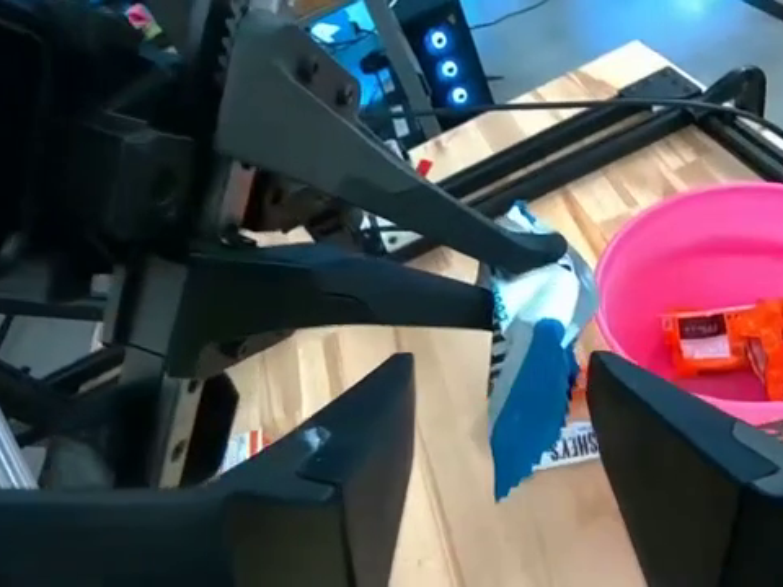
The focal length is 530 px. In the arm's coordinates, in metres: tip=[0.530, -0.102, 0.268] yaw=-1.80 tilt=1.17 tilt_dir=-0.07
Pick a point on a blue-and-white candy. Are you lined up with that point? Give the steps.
Blue-and-white candy: pixel (529, 367)
Where the gripper would land, going straight down: below the picture
Error right in the picture ≈ 0.005 m
Error up in the picture ≈ -0.009 m (as if seen from straight overhead; perspective puts the point's pixel above the landing spot)
Picture right, in the arm's axes = (cos(yaw), sin(yaw)) = (cos(-1.80), sin(-1.80)) = (-0.227, -0.974)
Picture up, in the arm's axes = (-sin(yaw), cos(yaw)) = (0.974, -0.227)
Move = error right × picture right + error up × picture up = 0.005 × (-0.227, -0.974) + (-0.009) × (0.974, -0.227) = (-0.010, -0.003) m
New position = tip + move = (0.530, -0.102) + (-0.010, -0.003) = (0.520, -0.105) m
Distance to move = √((-0.010)² + (-0.003)²) = 0.010 m
Lined up (within 0.02 m)? 0.010 < 0.02, so yes
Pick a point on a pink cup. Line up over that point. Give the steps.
Pink cup: pixel (762, 286)
Where the gripper would land, going straight down: below the picture
Error right in the picture ≈ 0.117 m
Error up in the picture ≈ 0.178 m
Picture right, in the arm's axes = (cos(yaw), sin(yaw)) = (cos(-1.80), sin(-1.80)) = (-0.227, -0.974)
Picture up, in the arm's axes = (-sin(yaw), cos(yaw)) = (0.974, -0.227)
Move = error right × picture right + error up × picture up = 0.117 × (-0.227, -0.974) + 0.178 × (0.974, -0.227) = (0.147, -0.154) m
New position = tip + move = (0.530, -0.102) + (0.147, -0.154) = (0.677, -0.256) m
Distance to move = √(0.147² + (-0.154)²) = 0.213 m
Already lined up (within 0.02 m)? 0.213 ≥ 0.02, so no
